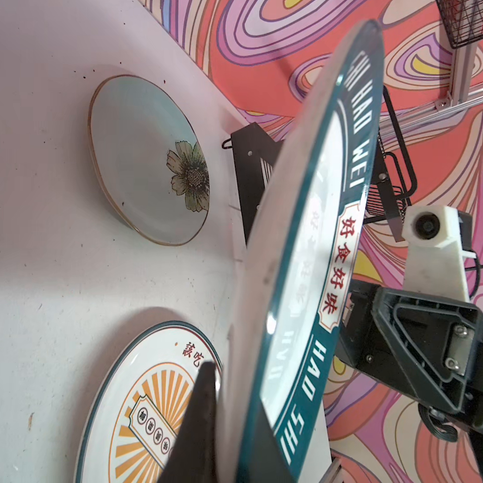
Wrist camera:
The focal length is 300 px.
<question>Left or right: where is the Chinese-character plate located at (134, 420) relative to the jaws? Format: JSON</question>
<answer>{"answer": "left"}</answer>
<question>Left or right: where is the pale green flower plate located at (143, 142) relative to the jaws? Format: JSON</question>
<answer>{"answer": "left"}</answer>
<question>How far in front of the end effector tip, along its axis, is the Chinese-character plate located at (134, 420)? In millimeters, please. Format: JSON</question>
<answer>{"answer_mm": 99}</answer>
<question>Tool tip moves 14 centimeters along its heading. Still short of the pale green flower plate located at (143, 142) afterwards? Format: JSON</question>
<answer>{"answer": true}</answer>
